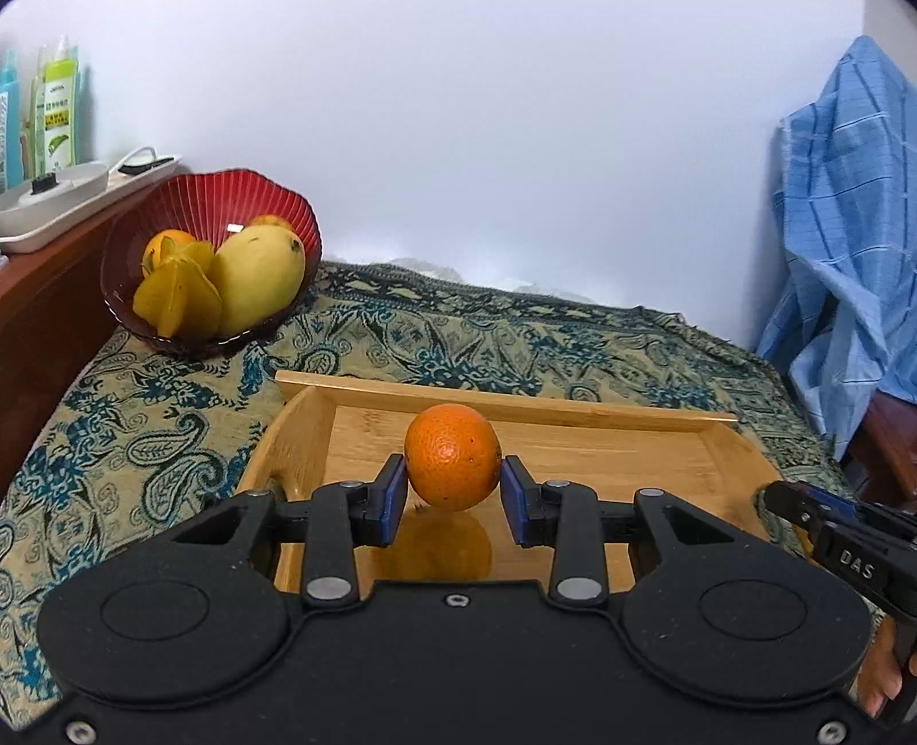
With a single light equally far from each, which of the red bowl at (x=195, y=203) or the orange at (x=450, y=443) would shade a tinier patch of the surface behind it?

the orange

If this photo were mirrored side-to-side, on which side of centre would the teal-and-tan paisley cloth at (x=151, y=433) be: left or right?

right

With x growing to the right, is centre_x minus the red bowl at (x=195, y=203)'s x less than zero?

no

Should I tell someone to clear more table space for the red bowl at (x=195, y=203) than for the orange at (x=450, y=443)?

yes

